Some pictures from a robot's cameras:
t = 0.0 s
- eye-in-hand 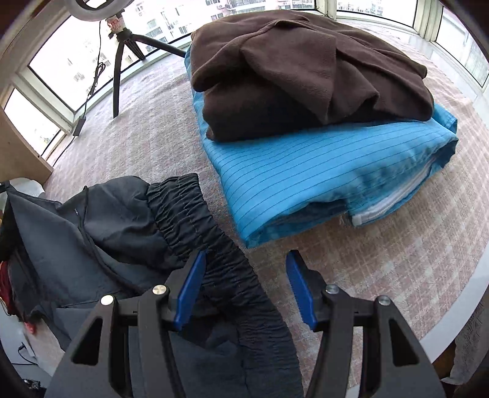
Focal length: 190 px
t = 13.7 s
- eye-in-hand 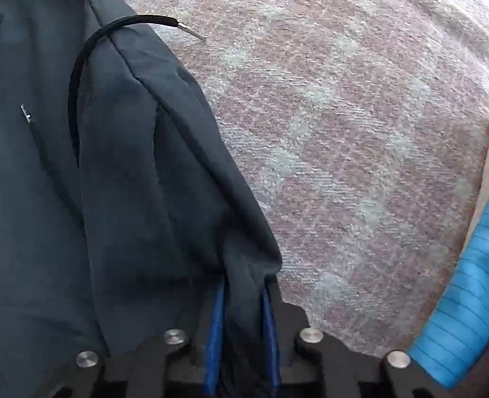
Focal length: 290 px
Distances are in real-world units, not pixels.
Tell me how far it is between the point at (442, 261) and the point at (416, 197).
4.0 centimetres.
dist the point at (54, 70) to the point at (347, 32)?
17.2 centimetres.
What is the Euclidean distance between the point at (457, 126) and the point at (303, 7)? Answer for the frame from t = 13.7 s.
12.1 centimetres.
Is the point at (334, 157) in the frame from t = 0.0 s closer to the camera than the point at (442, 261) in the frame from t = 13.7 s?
Yes.
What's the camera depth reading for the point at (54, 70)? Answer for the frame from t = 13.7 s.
12.1 centimetres.
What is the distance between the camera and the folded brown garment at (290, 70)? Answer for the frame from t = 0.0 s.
9.0 centimetres.
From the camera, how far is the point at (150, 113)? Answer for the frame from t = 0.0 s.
25.6 centimetres.
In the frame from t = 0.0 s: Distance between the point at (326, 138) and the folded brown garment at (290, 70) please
4.7 centimetres.
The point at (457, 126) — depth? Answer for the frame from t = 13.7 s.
13.8 centimetres.
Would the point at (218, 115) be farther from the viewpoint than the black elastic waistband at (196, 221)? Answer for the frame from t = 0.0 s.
No.
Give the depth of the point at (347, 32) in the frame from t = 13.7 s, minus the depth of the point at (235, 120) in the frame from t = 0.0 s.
4.4 centimetres.
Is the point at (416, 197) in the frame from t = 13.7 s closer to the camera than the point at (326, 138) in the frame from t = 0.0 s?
No.
